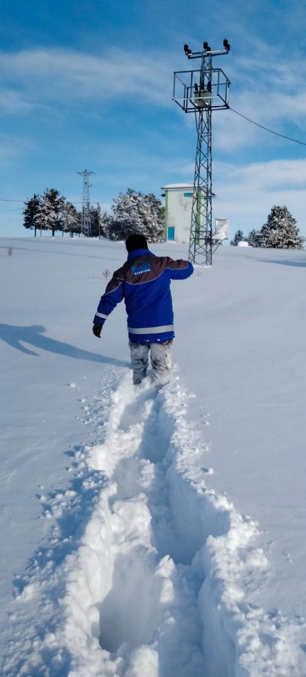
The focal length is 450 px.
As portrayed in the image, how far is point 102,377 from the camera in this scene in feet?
16.8

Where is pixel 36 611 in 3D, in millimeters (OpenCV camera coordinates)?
(-477, 1123, 1858)

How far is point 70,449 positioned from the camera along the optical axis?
10.8 feet

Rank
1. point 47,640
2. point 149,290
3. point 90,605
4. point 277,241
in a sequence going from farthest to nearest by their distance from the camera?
point 277,241, point 149,290, point 90,605, point 47,640

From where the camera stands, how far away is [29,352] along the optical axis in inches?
243

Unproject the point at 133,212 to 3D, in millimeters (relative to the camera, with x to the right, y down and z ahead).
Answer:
(-2088, -13534, 48750)

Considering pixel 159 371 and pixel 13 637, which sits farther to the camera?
pixel 159 371

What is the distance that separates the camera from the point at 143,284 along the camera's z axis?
470 cm

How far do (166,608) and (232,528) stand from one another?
0.48 m

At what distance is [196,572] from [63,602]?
686 mm

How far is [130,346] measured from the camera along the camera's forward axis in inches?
196

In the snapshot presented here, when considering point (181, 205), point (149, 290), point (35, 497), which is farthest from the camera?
point (181, 205)

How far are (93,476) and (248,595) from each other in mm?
1277

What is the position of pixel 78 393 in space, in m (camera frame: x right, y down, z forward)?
(-0.75, 0.56, 4.60)

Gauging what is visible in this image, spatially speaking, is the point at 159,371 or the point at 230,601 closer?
the point at 230,601

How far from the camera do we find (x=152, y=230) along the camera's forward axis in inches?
1989

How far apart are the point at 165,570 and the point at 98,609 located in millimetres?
365

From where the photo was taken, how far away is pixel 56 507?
8.36 feet

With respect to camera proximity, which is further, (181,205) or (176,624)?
(181,205)

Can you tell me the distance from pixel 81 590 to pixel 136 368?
3.10m

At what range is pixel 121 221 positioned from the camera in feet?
162

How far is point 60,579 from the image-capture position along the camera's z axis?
200 cm

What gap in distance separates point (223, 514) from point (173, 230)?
120ft
